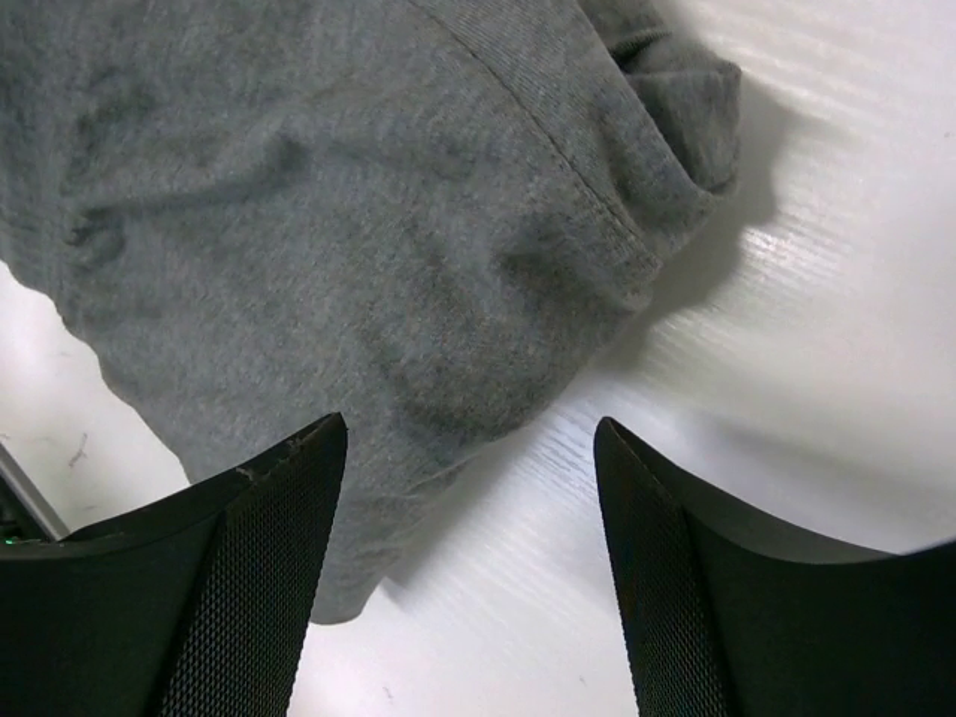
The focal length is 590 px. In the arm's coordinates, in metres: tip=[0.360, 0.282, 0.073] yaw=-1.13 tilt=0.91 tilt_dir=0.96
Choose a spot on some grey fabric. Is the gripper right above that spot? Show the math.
Grey fabric: at (386, 212)
Spot straight below the gripper: (500, 418)
Error right in the image ≈ -0.027 m
Error up in the image ≈ 0.056 m
Image right, in the arm's axes = (cos(yaw), sin(yaw)) = (cos(-1.13), sin(-1.13)) = (0.427, -0.904)
Image up, in the arm's axes = (-sin(yaw), cos(yaw)) = (0.904, 0.427)
Move = error right × image right + error up × image up = -0.027 × (0.427, -0.904) + 0.056 × (0.904, 0.427) = (0.039, 0.048) m
New position = tip + move = (0.360, 0.282) + (0.039, 0.048) = (0.399, 0.330) m
Distance to move = √(0.039² + 0.048²) = 0.062 m
Lined up (within 0.02 m)? 0.062 ≥ 0.02, so no
